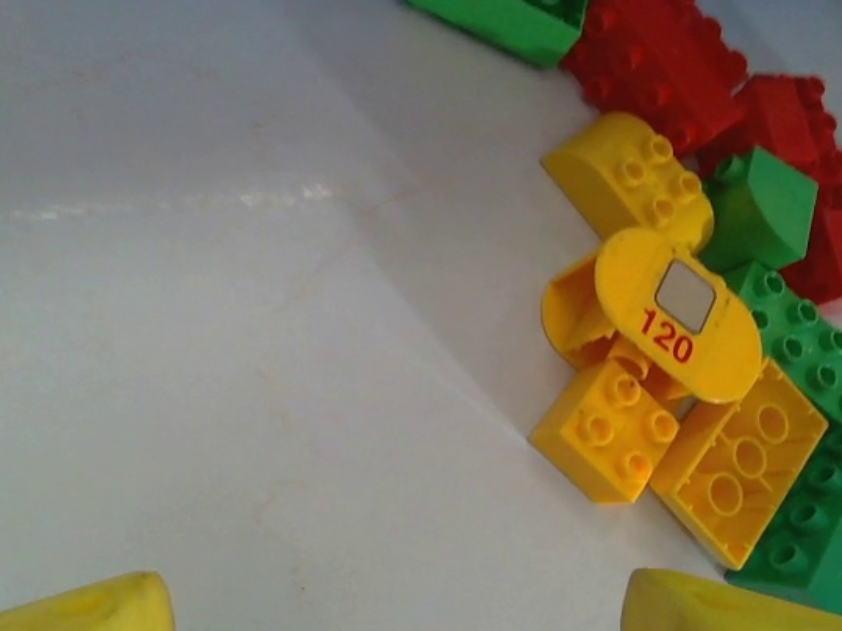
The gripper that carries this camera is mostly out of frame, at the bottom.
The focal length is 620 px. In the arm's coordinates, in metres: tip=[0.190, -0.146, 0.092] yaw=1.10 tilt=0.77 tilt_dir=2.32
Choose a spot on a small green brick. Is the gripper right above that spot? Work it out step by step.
Small green brick: pixel (763, 199)
Spot straight below the gripper: (304, 574)
Error right in the image ≈ 0.145 m
Error up in the image ≈ 0.117 m
Image right, in the arm's axes = (cos(yaw), sin(yaw)) = (cos(1.10), sin(1.10)) = (0.454, 0.891)
Image up, in the arm's axes = (-sin(yaw), cos(yaw)) = (-0.891, 0.454)
Move = error right × image right + error up × image up = 0.145 × (0.454, 0.891) + 0.117 × (-0.891, 0.454) = (-0.038, 0.182) m
New position = tip + move = (0.190, -0.146) + (-0.038, 0.182) = (0.152, 0.036) m
Distance to move = √((-0.038)² + 0.182²) = 0.186 m
Lined up (within 0.02 m)? 0.186 ≥ 0.02, so no
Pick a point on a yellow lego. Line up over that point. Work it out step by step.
Yellow lego: pixel (616, 171)
Spot straight below the gripper: (304, 574)
Error right in the image ≈ 0.096 m
Error up in the image ≈ 0.126 m
Image right, in the arm's axes = (cos(yaw), sin(yaw)) = (cos(1.10), sin(1.10)) = (0.454, 0.891)
Image up, in the arm's axes = (-sin(yaw), cos(yaw)) = (-0.891, 0.454)
Move = error right × image right + error up × image up = 0.096 × (0.454, 0.891) + 0.126 × (-0.891, 0.454) = (-0.069, 0.143) m
New position = tip + move = (0.190, -0.146) + (-0.069, 0.143) = (0.121, -0.003) m
Distance to move = √((-0.069)² + 0.143²) = 0.159 m
Already lined up (within 0.02 m)? 0.159 ≥ 0.02, so no
